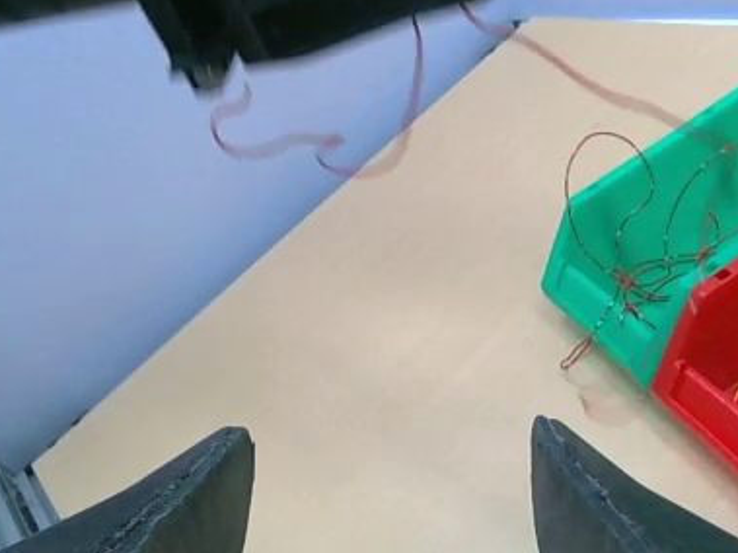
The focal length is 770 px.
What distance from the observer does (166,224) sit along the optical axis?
756 mm

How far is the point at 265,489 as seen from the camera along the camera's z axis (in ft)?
1.75

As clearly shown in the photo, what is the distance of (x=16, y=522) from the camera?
645mm

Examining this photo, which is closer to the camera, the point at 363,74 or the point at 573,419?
the point at 573,419

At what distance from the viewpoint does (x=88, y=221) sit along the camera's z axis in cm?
71.5

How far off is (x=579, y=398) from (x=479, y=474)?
0.254ft

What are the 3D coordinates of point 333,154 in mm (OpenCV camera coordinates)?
(-36, -128, 836)

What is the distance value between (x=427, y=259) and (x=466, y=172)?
114 millimetres

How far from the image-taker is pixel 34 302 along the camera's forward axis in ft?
2.32

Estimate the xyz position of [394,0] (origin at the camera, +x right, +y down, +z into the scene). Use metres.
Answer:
(0.009, -0.089, 0.257)

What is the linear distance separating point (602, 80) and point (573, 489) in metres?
0.67

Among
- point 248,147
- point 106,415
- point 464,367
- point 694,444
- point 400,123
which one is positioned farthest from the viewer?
point 400,123

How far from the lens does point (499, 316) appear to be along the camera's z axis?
0.55 metres

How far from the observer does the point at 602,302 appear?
0.45 m

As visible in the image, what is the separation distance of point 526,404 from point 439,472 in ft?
0.23

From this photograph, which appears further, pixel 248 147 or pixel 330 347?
pixel 248 147

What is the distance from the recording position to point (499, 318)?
0.55 meters

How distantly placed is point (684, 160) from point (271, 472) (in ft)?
1.15

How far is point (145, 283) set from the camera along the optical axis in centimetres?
75.9

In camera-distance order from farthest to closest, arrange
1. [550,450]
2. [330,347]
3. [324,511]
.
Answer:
[330,347] → [324,511] → [550,450]

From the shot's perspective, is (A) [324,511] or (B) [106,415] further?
(B) [106,415]

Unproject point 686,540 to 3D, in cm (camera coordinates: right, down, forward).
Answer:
(3.6, 3.0, 8.4)

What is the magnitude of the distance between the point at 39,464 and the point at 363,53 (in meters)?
0.51
